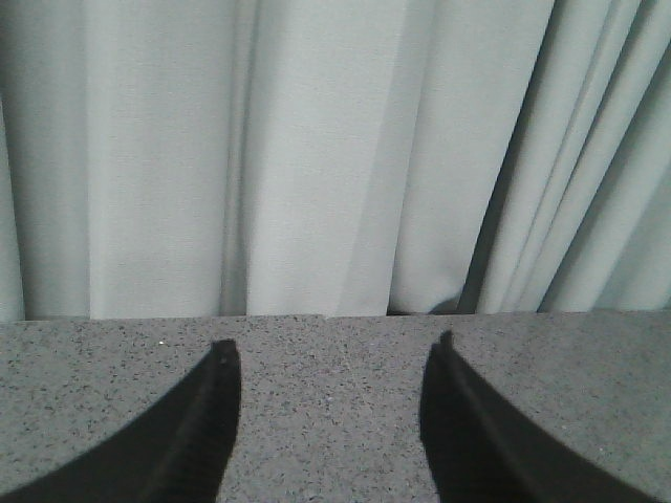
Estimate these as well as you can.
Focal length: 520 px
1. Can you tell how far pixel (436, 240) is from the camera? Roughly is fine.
About 48 cm.
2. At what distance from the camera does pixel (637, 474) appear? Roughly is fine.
About 36 cm.
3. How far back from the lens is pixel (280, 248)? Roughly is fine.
About 39 cm.
